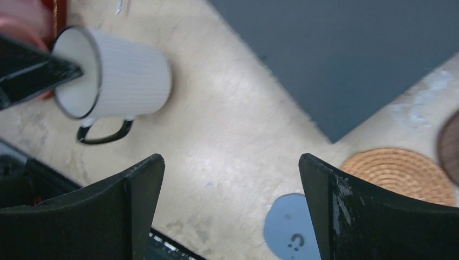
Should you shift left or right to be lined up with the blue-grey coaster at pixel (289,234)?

Right

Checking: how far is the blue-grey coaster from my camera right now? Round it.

Around 10 inches

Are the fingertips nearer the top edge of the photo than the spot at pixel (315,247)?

Yes

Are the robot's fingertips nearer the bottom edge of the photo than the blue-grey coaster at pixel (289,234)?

No

